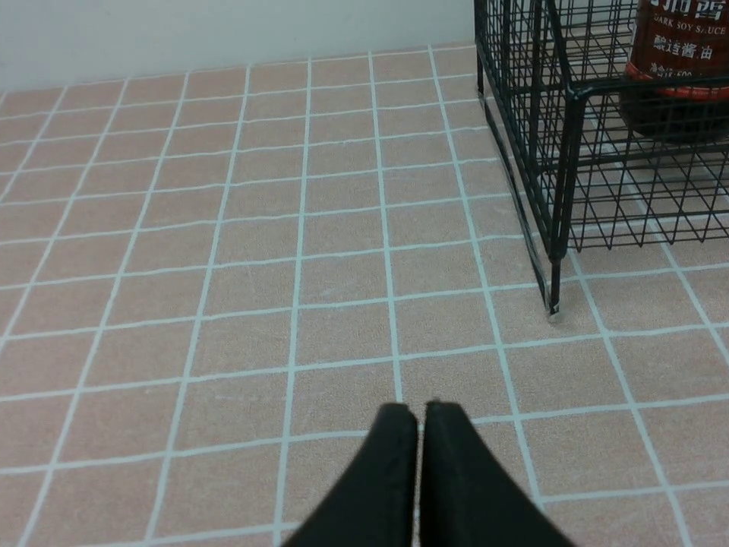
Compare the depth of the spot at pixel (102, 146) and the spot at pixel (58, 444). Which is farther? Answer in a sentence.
Comparing the spot at pixel (102, 146) with the spot at pixel (58, 444), the object at greater depth is the spot at pixel (102, 146).
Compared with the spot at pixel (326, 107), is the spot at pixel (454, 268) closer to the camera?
Yes
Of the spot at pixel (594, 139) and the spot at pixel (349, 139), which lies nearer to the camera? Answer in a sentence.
In this photo, of the spot at pixel (594, 139) and the spot at pixel (349, 139), the one closer to the camera is the spot at pixel (594, 139).
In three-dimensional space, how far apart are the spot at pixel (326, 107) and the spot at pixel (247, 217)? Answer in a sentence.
The spot at pixel (247, 217) lies at a distance from the spot at pixel (326, 107) of about 14.4 centimeters.
